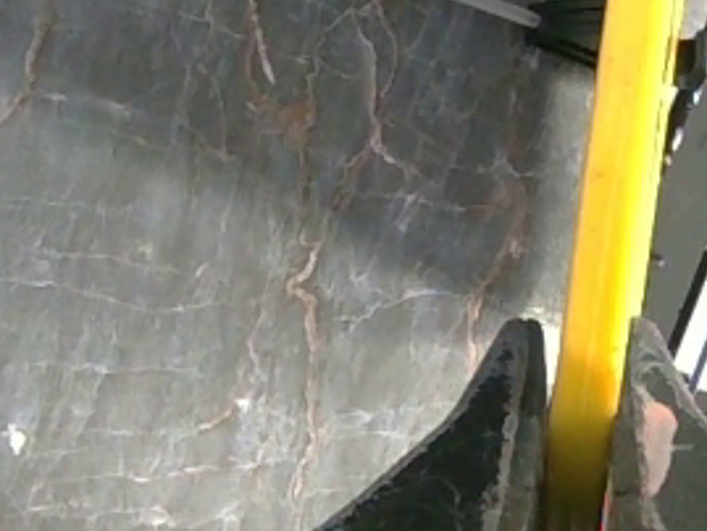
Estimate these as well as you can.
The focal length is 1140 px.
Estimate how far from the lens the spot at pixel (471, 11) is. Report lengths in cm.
35.0 centimeters
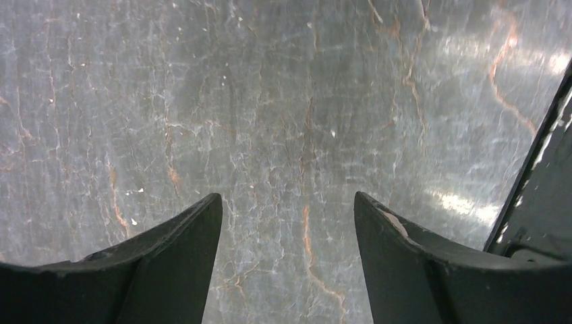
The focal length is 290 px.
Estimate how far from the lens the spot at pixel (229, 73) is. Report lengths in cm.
31.1 centimeters
